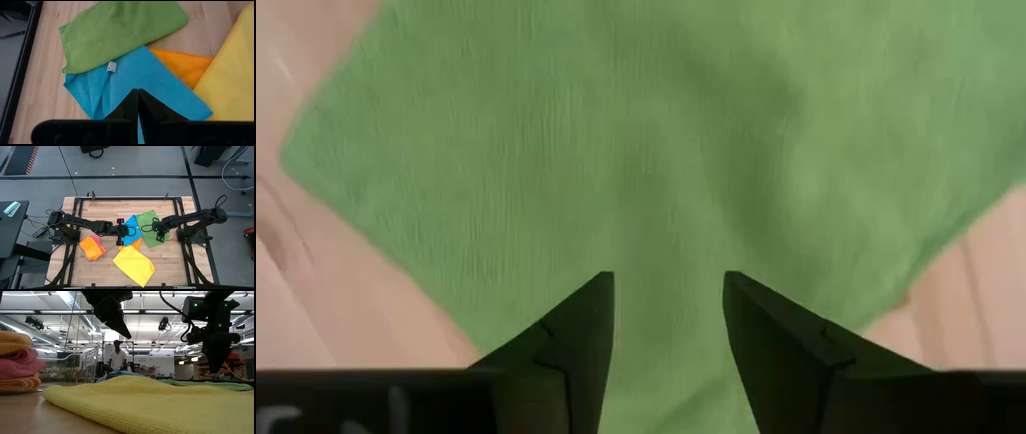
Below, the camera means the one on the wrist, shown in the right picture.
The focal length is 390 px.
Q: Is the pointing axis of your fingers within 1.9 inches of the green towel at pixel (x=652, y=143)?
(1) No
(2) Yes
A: (2)
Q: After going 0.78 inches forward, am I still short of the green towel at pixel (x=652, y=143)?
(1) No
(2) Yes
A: (2)
